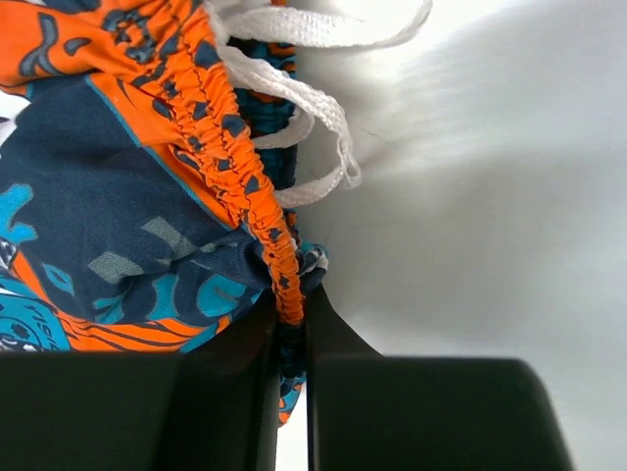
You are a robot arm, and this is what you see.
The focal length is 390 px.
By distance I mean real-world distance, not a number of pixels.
The spot at pixel (174, 85) and the spot at pixel (292, 65) are 3.6 centimetres apart.
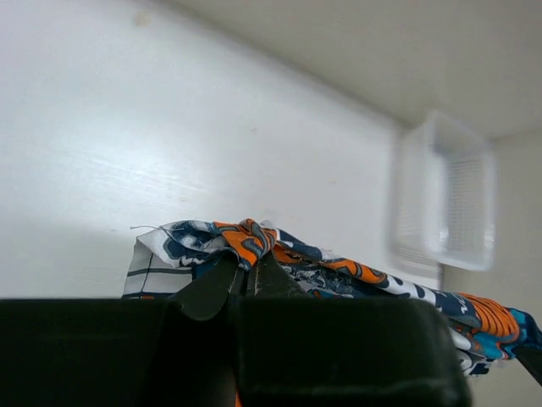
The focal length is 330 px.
The spot at pixel (106, 55) and the spot at pixel (381, 188) are 63.4 centimetres apart.
